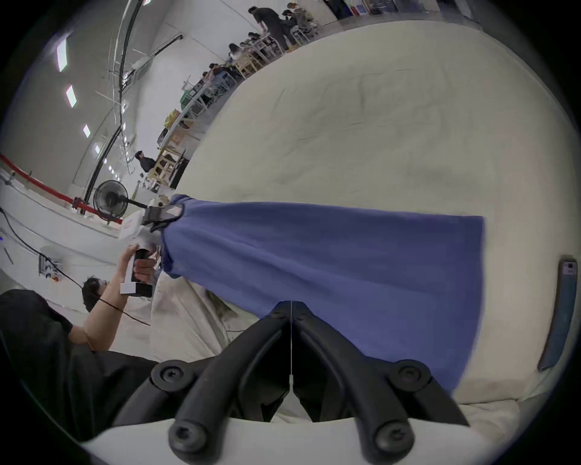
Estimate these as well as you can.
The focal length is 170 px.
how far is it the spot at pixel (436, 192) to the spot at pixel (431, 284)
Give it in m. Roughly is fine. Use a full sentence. The distance from the spot at pixel (436, 192) to the spot at pixel (431, 284) is 0.12 meters.
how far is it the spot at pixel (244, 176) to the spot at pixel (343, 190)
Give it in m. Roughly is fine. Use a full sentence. The distance from the spot at pixel (244, 176) to the spot at pixel (343, 190) is 0.30 meters.
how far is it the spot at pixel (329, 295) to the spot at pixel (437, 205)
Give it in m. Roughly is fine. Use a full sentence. The distance from the spot at pixel (329, 295) to the spot at pixel (437, 205) is 0.18 meters.
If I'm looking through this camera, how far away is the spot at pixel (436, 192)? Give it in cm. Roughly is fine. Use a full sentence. The spot at pixel (436, 192) sits 17 centimeters from the camera.
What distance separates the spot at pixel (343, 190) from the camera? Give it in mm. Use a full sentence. The spot at pixel (343, 190) appears at a camera distance of 250 millimeters.
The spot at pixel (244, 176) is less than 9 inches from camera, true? no
